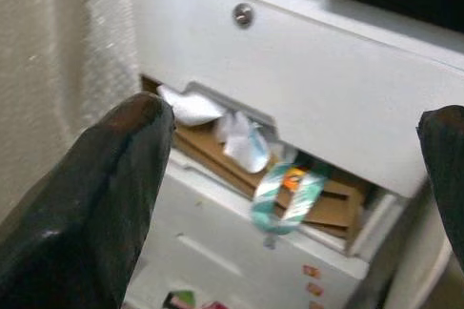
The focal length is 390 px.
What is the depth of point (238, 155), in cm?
48.6
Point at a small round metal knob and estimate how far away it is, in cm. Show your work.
Position in the image: (241, 16)
Endpoints: (235, 7), (252, 24)
Apparent size = sqrt((252 - 235)**2 + (24 - 7)**2) = 24 px
Real size ~ 2.3 cm
Distance = focal length * real size / apparent size = 390 * 2.3 / 24 = 37.4 cm
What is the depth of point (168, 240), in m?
0.661
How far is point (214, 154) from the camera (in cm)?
50.1
